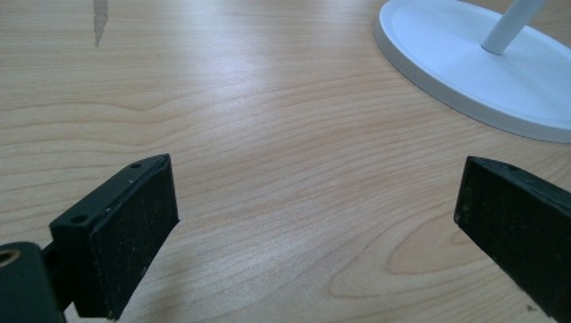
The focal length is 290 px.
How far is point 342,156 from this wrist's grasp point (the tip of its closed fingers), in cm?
5.1

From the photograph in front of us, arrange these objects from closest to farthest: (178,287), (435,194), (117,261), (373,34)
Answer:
1. (117,261)
2. (178,287)
3. (435,194)
4. (373,34)

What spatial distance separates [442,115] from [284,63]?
0.114 m

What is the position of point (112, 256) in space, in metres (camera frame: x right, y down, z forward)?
(-0.038, 0.021, 0.063)

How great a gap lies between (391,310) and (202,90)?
14.6cm

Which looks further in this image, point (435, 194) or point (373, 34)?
point (373, 34)

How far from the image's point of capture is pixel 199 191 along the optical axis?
0.129 meters

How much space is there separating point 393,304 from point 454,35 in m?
0.255

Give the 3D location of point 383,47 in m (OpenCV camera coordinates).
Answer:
(0.081, -0.094, 0.241)

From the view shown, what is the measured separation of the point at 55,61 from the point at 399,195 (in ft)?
0.675

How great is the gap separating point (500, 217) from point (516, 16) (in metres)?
0.244

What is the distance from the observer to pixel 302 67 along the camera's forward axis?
0.206 metres

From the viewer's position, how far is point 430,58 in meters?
0.226

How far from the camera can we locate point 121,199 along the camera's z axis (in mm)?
67

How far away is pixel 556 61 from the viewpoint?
10.45 inches

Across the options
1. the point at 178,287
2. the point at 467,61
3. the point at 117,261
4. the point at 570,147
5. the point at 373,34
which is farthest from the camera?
the point at 373,34

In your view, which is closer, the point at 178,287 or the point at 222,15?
the point at 178,287

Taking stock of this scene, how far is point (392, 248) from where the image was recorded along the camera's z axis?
0.128 metres

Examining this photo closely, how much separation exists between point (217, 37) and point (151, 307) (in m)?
0.182

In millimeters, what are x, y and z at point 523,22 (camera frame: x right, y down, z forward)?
(189, -111, 231)

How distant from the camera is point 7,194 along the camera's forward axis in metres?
0.114

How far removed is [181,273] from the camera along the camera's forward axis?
0.349 feet

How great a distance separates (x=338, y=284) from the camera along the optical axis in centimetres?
11.4

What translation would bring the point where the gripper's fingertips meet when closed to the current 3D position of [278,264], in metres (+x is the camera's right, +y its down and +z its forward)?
(-0.013, 0.038, 0.003)

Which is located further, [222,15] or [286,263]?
[222,15]

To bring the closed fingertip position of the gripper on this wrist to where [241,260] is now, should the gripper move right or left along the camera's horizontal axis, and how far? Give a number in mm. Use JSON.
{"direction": "left", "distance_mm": 27}

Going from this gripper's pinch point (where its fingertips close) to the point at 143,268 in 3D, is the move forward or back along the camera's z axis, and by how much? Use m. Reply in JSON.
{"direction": "back", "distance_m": 0.036}
